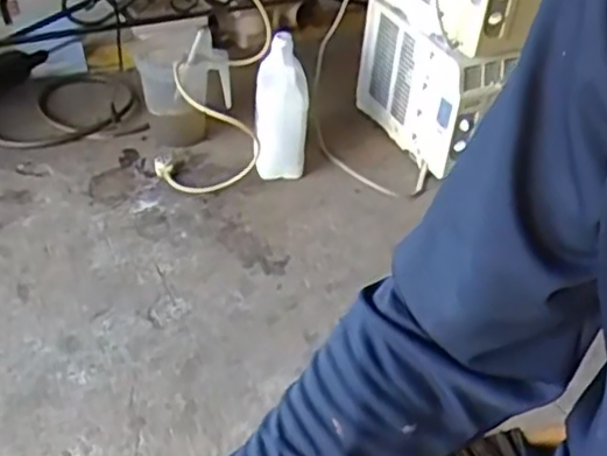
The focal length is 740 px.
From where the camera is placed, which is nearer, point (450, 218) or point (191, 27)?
point (450, 218)

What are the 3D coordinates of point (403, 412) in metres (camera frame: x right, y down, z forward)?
(0.061, 0.112, 0.453)

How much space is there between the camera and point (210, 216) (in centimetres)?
155.5

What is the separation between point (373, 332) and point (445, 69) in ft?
3.98

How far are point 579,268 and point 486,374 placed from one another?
102 millimetres

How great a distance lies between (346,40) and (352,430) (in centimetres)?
145.2

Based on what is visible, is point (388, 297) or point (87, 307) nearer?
point (388, 297)

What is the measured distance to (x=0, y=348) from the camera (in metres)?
1.23

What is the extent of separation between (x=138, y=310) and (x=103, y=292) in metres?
0.08

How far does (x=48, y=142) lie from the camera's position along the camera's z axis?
163.4 cm

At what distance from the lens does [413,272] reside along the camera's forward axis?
44.9 cm

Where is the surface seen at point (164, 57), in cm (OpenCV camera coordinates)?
(-32.4, -39.8, 172.1)

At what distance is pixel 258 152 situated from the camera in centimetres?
159.2

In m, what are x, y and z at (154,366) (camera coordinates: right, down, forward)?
(-0.249, 0.231, 1.237)

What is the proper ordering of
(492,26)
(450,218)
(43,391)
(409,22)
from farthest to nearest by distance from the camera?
1. (409,22)
2. (492,26)
3. (43,391)
4. (450,218)

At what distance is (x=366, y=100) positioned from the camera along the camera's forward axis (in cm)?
185.8

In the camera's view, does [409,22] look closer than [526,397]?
No

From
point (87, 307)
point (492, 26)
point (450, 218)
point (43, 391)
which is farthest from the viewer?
point (492, 26)

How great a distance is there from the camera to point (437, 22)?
155.5 centimetres

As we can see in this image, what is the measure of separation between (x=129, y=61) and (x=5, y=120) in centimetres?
31.8

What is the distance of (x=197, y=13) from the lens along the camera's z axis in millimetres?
1707

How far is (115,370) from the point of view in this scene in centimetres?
123.8

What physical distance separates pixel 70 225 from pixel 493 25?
3.080 feet
